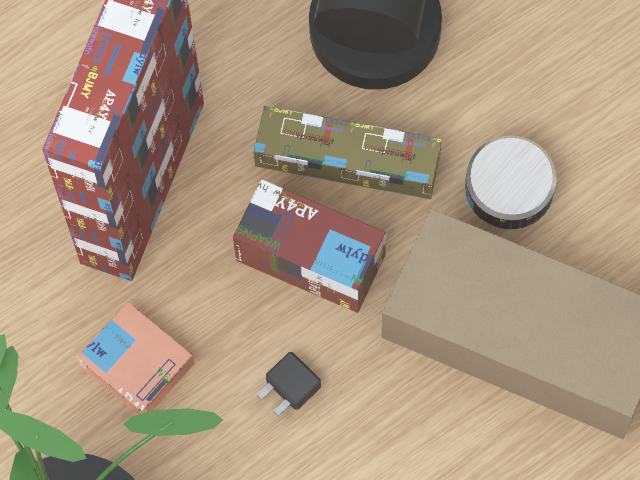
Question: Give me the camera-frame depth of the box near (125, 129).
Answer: 2.14 metres

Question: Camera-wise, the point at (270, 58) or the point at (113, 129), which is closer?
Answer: the point at (113, 129)

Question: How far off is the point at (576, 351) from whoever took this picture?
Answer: 2.27 metres

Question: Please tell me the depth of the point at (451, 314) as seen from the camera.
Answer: 2.28 metres

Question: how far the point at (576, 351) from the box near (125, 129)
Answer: 0.46 metres

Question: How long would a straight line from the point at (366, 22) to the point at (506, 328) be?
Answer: 0.31 metres

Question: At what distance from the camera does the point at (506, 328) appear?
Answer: 2.28 metres

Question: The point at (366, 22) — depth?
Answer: 2.31 metres

